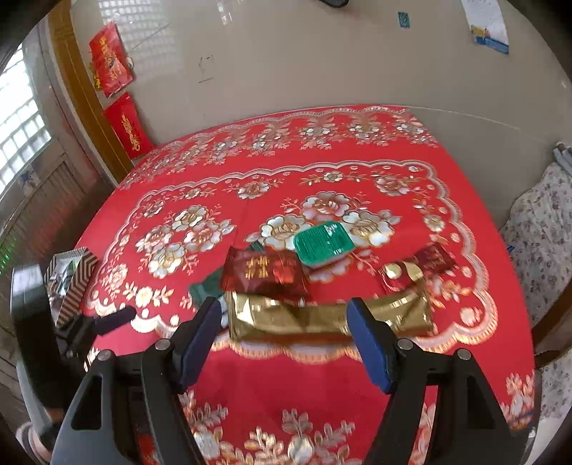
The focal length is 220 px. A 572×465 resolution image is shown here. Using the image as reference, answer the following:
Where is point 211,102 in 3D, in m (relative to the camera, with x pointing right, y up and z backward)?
(-0.209, 0.405, -0.525)

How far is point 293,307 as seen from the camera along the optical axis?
0.17 meters

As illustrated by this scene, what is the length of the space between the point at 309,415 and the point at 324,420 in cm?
1.2

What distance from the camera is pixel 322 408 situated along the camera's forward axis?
5.14 inches

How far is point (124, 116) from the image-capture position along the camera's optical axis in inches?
21.12

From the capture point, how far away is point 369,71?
405mm

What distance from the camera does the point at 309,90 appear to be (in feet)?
1.57

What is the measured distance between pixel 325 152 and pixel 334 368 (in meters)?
0.32

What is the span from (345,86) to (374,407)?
63.2cm

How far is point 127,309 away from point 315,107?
593 millimetres

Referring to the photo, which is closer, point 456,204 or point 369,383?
point 369,383

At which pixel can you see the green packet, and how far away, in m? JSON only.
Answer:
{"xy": [207, 288], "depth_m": 0.212}

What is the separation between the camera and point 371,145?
33.2 cm

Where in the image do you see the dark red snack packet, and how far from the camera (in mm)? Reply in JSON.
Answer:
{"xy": [265, 274], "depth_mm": 185}

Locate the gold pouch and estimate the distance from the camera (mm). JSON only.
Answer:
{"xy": [322, 317], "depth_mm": 158}

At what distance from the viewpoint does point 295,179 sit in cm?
31.2

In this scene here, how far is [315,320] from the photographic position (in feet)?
0.52

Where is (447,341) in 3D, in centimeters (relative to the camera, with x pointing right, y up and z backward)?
(13.9, -8.5, -13.3)

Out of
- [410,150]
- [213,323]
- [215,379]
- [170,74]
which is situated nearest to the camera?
[213,323]

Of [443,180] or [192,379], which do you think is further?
[443,180]
